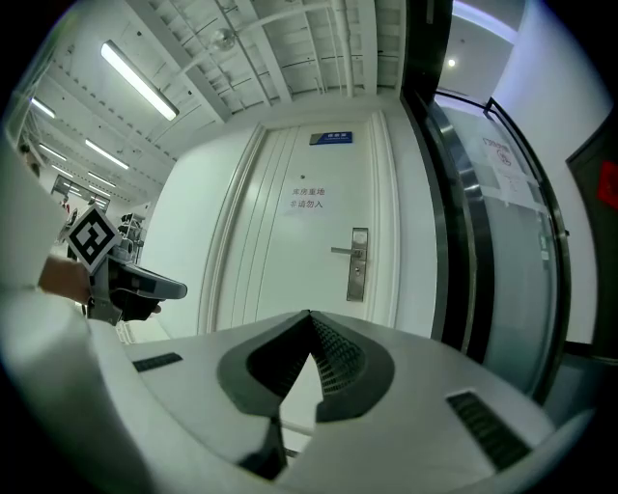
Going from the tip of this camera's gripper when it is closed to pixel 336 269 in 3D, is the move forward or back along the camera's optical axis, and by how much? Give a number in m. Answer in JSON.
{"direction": "forward", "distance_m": 0.559}

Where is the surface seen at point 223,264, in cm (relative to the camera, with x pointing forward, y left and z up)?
(80.4, 53.0, -13.1)

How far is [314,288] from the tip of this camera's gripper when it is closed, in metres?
0.58

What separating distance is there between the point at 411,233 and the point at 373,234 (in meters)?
0.18

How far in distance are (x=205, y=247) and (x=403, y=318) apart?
115.1cm

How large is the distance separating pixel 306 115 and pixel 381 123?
0.62 meters

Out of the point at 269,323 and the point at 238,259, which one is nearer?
the point at 269,323

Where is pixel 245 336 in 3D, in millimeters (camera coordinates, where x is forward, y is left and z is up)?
(68, 35, -51)

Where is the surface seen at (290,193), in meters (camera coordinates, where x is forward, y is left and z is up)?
(0.838, 0.125, 0.296)

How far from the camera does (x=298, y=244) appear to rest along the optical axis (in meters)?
0.74

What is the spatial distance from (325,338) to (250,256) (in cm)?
78.1

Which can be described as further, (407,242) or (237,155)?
(237,155)

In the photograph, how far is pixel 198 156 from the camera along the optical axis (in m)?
1.24

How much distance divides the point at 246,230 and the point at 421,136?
124.6cm

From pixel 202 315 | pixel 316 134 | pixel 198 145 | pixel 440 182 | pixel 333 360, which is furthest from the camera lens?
pixel 198 145

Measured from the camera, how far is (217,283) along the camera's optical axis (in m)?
0.77

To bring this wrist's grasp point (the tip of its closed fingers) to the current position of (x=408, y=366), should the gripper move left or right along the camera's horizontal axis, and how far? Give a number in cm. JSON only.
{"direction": "right", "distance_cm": 4.7}

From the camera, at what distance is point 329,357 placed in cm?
8.1

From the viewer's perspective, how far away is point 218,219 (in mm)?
854

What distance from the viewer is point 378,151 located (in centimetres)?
74.6

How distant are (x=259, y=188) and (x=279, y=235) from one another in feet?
1.28

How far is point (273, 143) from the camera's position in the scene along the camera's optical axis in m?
1.02

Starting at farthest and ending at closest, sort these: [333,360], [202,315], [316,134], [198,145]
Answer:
[198,145] > [316,134] > [202,315] > [333,360]

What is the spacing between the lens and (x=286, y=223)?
0.79m

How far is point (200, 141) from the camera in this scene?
1.39 m

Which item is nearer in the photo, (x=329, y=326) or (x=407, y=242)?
(x=329, y=326)

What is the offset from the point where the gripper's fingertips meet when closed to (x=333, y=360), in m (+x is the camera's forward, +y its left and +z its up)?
(-0.029, -0.021, -0.022)
